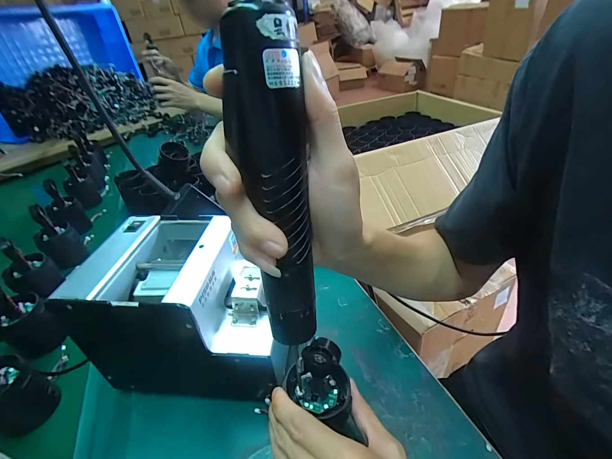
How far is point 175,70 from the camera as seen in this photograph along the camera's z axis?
101.1 cm

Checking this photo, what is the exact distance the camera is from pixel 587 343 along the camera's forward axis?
212mm

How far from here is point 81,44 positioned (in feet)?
4.26

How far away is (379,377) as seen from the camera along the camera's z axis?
326 mm

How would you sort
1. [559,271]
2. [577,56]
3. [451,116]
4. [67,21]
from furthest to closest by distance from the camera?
[67,21] > [451,116] > [559,271] > [577,56]

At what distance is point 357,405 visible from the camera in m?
0.26

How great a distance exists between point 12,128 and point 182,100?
0.61 meters

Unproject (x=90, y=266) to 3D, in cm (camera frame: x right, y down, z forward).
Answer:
(-20.0, 3.4, 28.7)

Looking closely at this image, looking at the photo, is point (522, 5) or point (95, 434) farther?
point (522, 5)

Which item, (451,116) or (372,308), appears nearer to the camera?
(372,308)

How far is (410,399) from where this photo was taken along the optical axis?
305 mm

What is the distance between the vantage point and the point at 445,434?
0.28 metres

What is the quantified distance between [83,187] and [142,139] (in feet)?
1.49

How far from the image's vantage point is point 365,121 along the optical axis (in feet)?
3.50

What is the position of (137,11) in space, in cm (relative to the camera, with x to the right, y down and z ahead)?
(-116.8, -151.3, 213.7)

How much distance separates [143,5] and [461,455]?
289.1 cm

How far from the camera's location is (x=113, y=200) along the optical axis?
0.76m

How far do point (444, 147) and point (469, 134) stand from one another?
0.09 metres

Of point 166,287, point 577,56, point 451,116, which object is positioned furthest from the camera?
point 451,116

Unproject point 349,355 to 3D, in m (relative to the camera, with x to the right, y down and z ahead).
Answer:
(0.049, 0.144, 0.352)

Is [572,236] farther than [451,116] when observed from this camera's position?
No

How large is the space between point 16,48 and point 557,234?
1656 millimetres

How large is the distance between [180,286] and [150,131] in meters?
1.04
